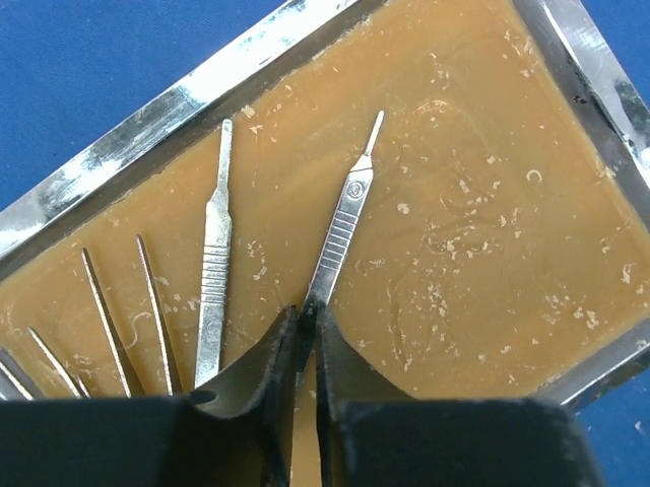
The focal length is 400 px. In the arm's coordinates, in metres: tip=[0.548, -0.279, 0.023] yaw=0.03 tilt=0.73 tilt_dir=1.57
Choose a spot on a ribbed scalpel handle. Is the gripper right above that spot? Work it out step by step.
Ribbed scalpel handle: at (341, 228)
Spot straight below the gripper: (309, 309)
Offset right in the picture ≈ 0.012 m
Offset up in the picture ≈ 0.031 m
Picture right, in the arm's axes = (cos(yaw), sin(yaw)) = (cos(0.03), sin(0.03)) = (1.000, 0.030)
Picture up, in the arm's axes = (-sin(yaw), cos(yaw)) = (-0.030, 1.000)
Move = offset right × picture right + offset up × picture up = 0.012 × (1.000, 0.030) + 0.031 × (-0.030, 1.000) = (0.011, 0.031) m
New position = tip + move = (0.548, -0.279) + (0.011, 0.031) = (0.559, -0.248) m
Distance to move = √(0.011² + 0.031²) = 0.033 m
Lined up (within 0.02 m)? 0.033 ≥ 0.02, so no
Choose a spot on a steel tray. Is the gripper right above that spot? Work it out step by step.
Steel tray: at (152, 122)
Spot straight below the gripper: (309, 309)
Offset right in the picture ≈ -0.053 m
Offset up in the picture ≈ 0.068 m
Picture right, in the arm's axes = (cos(yaw), sin(yaw)) = (cos(0.03), sin(0.03)) = (1.000, 0.030)
Picture up, in the arm's axes = (-sin(yaw), cos(yaw)) = (-0.030, 1.000)
Move = offset right × picture right + offset up × picture up = -0.053 × (1.000, 0.030) + 0.068 × (-0.030, 1.000) = (-0.055, 0.066) m
New position = tip + move = (0.548, -0.279) + (-0.055, 0.066) = (0.493, -0.213) m
Distance to move = √((-0.055)² + 0.066²) = 0.086 m
Lined up (within 0.02 m)? 0.086 ≥ 0.02, so no
